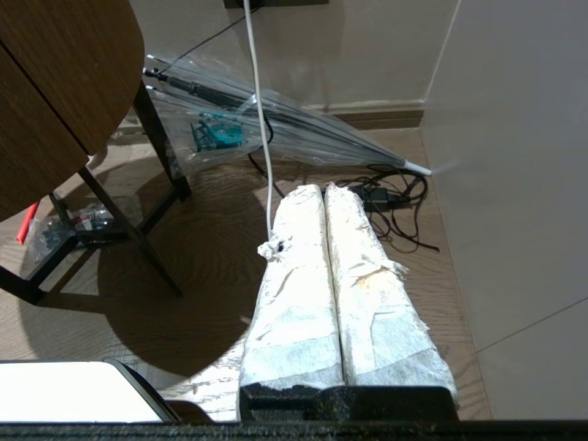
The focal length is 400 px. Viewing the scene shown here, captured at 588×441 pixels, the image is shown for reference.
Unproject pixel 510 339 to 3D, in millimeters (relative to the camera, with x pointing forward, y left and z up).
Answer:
(534, -294, -161)

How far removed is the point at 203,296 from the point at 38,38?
561 mm

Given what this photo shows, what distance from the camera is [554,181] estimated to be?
0.409m

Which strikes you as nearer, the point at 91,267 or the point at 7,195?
the point at 7,195

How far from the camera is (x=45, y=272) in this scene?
2.419 feet

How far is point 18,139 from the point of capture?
0.306m

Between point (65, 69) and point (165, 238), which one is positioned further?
point (165, 238)

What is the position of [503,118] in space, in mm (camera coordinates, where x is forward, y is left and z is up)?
(485, -258, 125)

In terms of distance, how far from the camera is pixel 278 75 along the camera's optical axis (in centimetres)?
77.2

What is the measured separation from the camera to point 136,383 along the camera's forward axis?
44.8 centimetres

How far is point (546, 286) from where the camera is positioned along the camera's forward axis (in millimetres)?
448

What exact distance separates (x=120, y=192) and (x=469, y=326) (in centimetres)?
77.4

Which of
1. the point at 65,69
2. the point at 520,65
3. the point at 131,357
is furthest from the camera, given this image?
the point at 131,357

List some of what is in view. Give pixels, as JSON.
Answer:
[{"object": "folded clear umbrella", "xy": [274, 128]}]

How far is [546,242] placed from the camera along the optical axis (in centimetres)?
43.6

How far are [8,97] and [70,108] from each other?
0.052m

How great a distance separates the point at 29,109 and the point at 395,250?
609 millimetres

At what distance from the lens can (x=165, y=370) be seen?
695 millimetres
